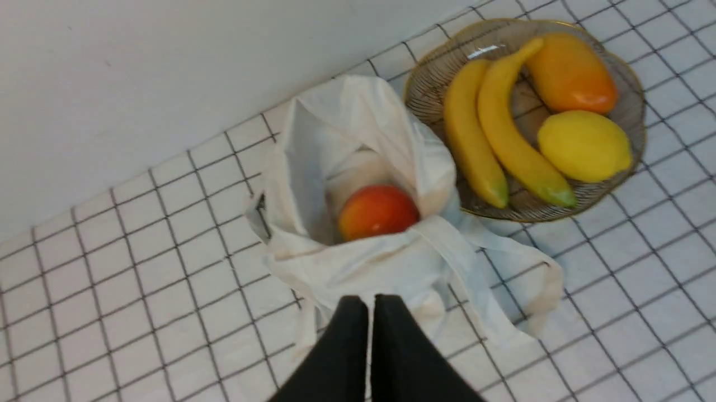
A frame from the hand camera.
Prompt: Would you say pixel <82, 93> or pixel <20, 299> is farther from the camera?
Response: Pixel <20, 299> is the more distant one.

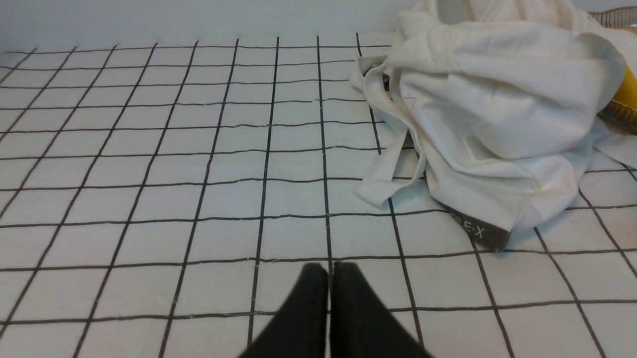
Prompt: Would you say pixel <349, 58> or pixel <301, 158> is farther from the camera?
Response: Pixel <349, 58> is the more distant one.

